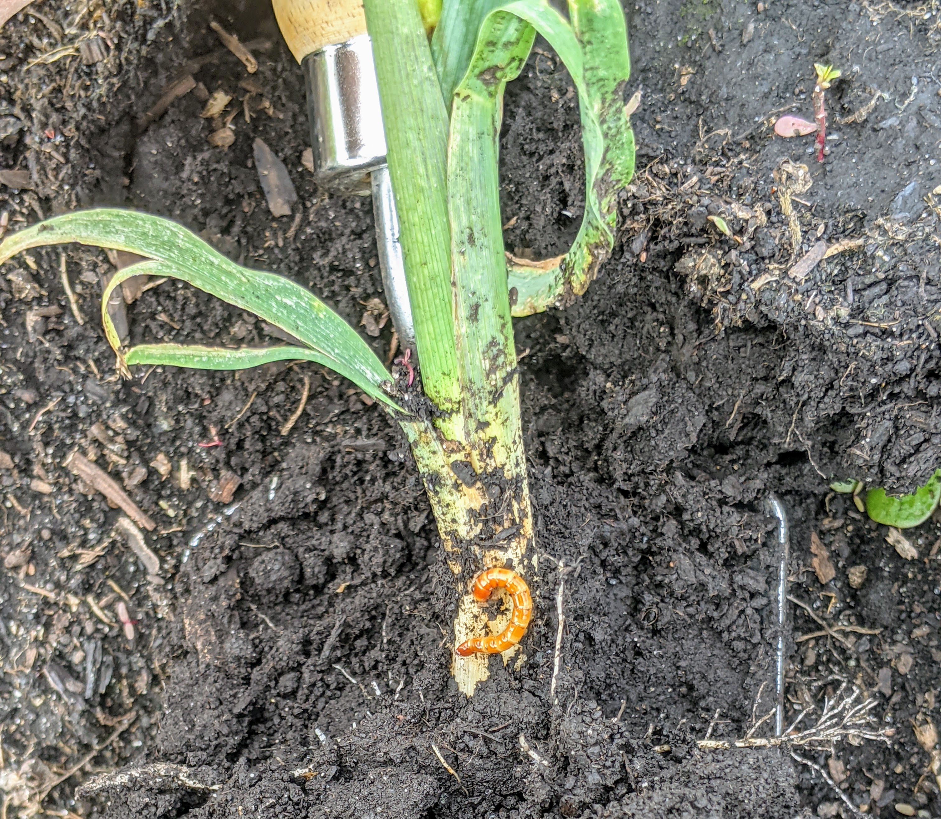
**Question:** How long is the green sprout at pixel (820, 103) from one end to the other? Measure in centimeters. Answer in a sentence.
**Answer:** Tip to tip, the green sprout at pixel (820, 103) measures about 1.9 centimeters.

**Question:** From where this photo was taken, how far away is the wood chip at pixel (106, 488)? Measure in centimeters. Answer in a sentence.
**Answer:** Measured from the camera, the wood chip at pixel (106, 488) is 21.2 centimeters away.

**Question:** How long is the wood chip at pixel (106, 488) please? Measure in centimeters. Answer in a sentence.
**Answer:** The longest visible dimension of the wood chip at pixel (106, 488) is 2.4 centimeters.

**Question:** Need the dry twig at pixel (822, 730)'s length. Measure in centimeters. Answer in a sentence.
**Answer:** In the real world, the longest dimension of the dry twig at pixel (822, 730) is about 3.6 centimeters.

**Question:** How wide is the wood chip at pixel (106, 488) where the fingers would close on it? Measure in centimeters. Answer in a sentence.
**Answer:** Measured across, the wood chip at pixel (106, 488) comes to 0.4 centimeters.

